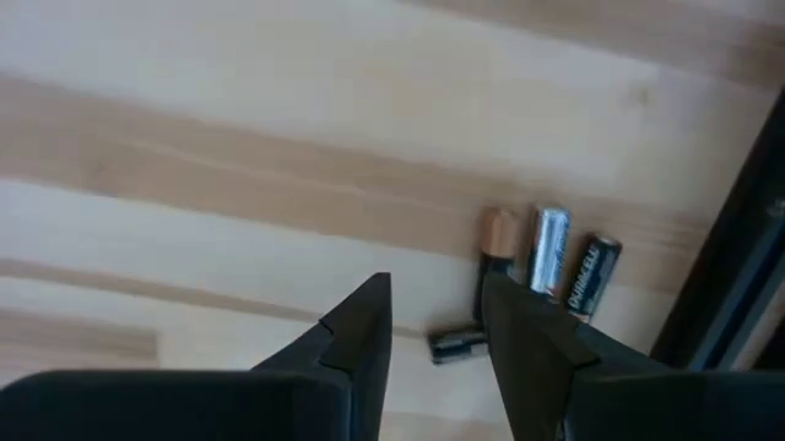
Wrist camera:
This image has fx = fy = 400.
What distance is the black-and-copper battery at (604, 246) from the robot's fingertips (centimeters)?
9cm
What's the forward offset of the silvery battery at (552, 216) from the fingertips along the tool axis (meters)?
0.05m
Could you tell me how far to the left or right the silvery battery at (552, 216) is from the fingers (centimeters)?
5cm right
